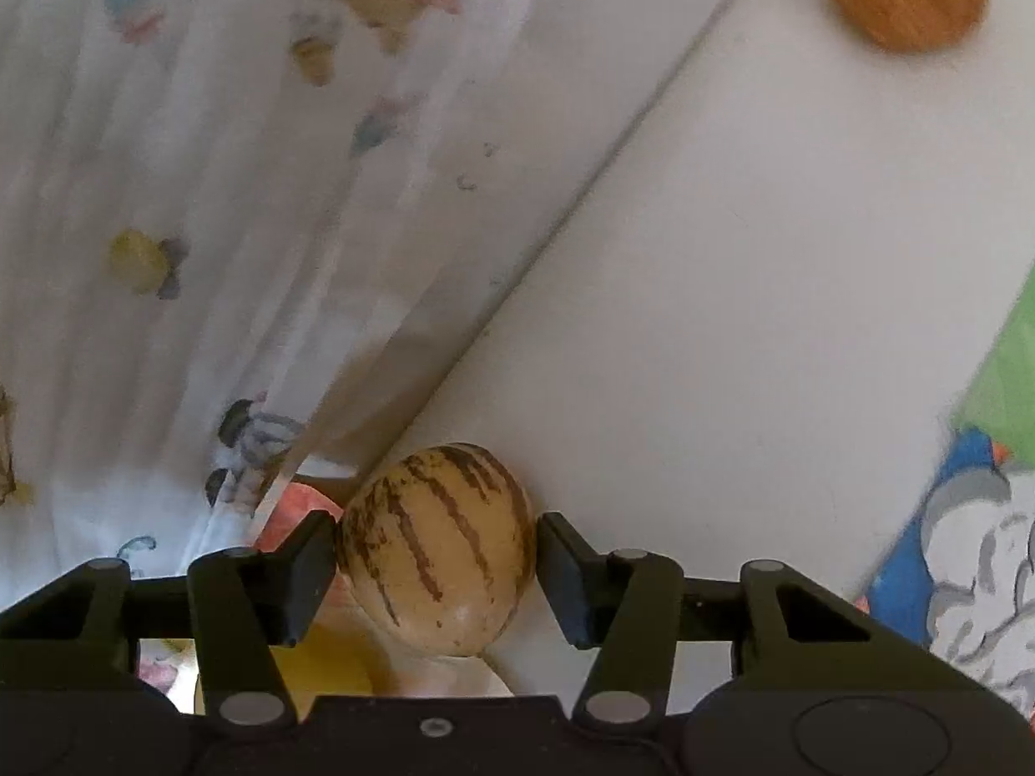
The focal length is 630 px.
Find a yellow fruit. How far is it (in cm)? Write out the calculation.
Pixel: (436, 542)
Endpoints: (368, 615), (518, 484)
Apparent span = √((518 − 368)² + (615 − 484)²) = 199 px
Real span ≈ 4.3 cm
Depth = focal length × real span / apparent span = 630 × 4.3 / 199 = 13.6 cm
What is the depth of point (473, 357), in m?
0.199
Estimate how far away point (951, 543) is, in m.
0.103
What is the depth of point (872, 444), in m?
0.124
